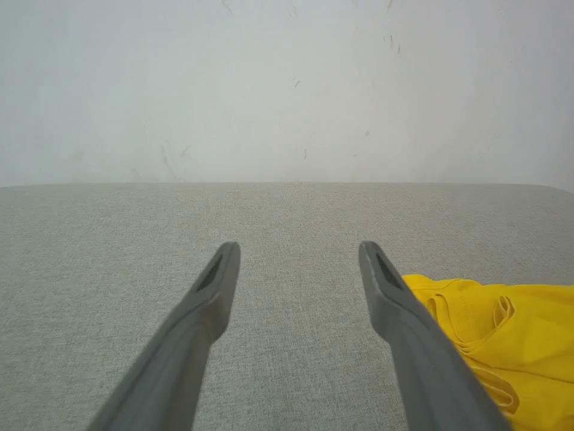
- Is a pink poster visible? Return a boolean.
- False
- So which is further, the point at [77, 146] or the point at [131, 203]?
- The point at [77, 146].
